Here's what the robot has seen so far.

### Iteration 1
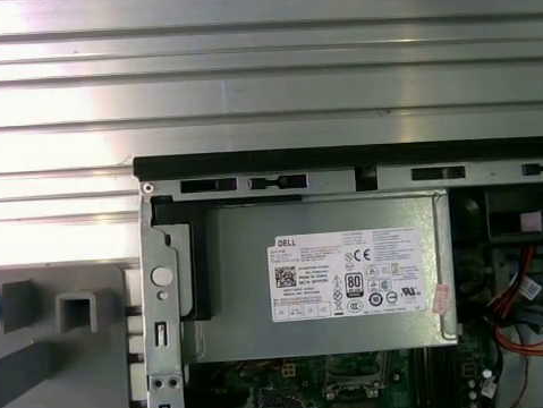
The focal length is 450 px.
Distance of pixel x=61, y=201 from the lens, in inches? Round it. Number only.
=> 15
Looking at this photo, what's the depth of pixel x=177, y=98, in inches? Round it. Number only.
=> 15
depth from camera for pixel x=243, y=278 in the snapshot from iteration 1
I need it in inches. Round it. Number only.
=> 9
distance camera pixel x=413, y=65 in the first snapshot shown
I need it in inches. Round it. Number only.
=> 16

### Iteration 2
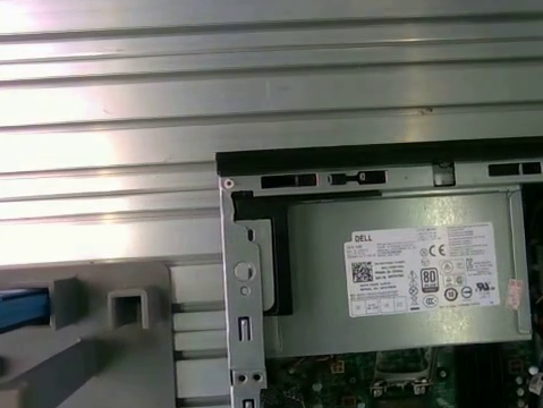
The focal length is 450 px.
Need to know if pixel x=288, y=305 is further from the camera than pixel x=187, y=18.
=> no
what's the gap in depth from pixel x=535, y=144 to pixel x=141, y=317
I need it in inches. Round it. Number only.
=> 5
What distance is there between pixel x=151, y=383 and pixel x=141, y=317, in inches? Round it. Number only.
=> 2
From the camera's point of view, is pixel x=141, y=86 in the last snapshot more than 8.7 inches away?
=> yes

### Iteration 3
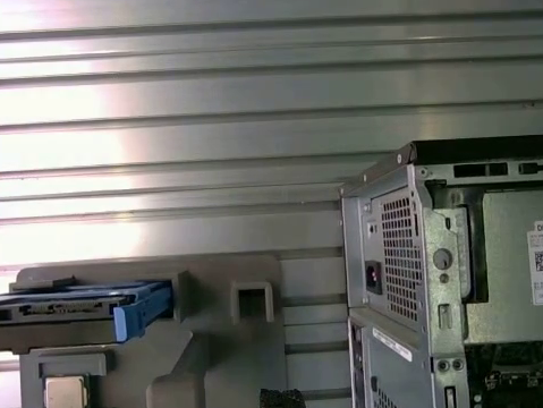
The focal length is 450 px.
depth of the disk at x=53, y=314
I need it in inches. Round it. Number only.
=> 8

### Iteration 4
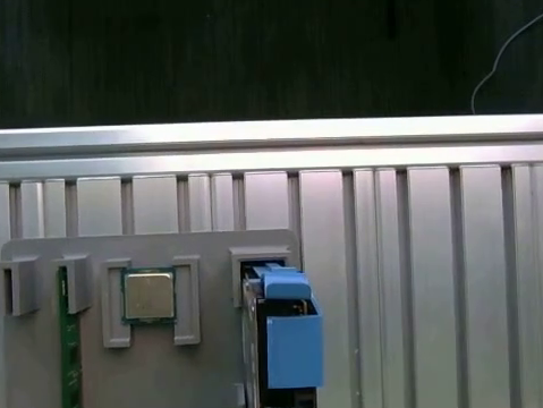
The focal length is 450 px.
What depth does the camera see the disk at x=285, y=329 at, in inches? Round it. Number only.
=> 6
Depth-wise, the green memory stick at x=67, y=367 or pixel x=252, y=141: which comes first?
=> green memory stick at x=67, y=367
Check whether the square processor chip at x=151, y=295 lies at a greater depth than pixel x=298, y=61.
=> no
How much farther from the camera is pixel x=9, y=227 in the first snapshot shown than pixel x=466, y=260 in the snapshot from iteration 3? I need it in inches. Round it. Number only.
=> 6

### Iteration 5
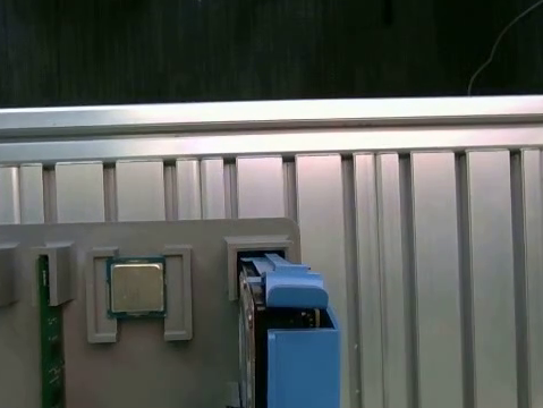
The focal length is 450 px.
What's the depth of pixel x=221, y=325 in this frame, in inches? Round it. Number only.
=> 11
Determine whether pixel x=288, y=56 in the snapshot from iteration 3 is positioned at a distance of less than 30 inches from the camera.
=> yes
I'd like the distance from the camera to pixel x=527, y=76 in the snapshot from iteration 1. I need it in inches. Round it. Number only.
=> 16
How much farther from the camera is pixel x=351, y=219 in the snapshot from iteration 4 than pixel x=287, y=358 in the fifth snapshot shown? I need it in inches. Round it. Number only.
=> 8
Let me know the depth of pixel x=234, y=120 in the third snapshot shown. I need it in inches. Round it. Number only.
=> 15
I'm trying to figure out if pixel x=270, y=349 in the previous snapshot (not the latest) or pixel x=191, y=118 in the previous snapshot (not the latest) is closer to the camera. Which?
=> pixel x=270, y=349 in the previous snapshot (not the latest)
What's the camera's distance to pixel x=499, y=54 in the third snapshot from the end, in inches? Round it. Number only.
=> 16
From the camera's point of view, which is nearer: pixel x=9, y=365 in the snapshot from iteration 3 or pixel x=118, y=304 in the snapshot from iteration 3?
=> pixel x=118, y=304 in the snapshot from iteration 3
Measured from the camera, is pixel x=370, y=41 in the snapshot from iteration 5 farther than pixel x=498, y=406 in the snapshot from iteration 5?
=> yes
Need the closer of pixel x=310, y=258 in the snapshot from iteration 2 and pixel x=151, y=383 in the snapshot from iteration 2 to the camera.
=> pixel x=310, y=258 in the snapshot from iteration 2
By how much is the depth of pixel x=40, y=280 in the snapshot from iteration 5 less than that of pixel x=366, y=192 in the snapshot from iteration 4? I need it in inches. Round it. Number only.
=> 3
